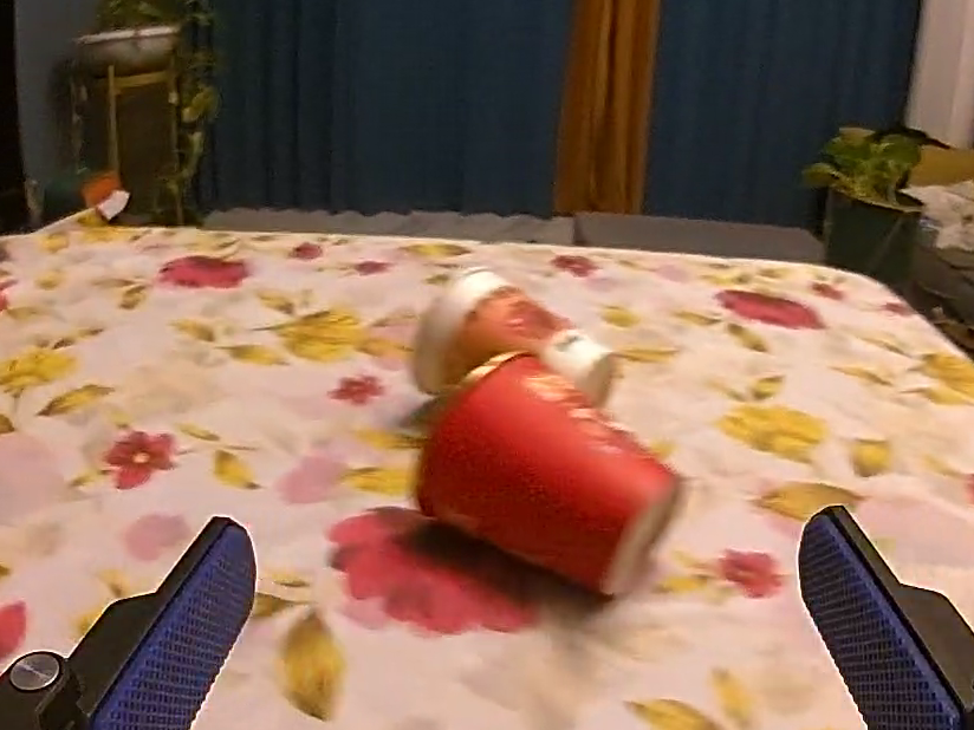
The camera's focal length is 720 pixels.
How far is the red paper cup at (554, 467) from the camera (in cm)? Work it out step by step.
Real size ≈ 6.1 cm
Endpoints: (508, 552), (590, 404)
Size in the image = √((590 − 508)² + (552 − 404)²) = 169 px
Depth = focal length × real size ÷ size in the image = 720 × 6.1 ÷ 169 = 26.0 cm
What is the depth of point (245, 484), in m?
0.291
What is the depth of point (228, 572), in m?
0.100
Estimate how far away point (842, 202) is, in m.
1.175
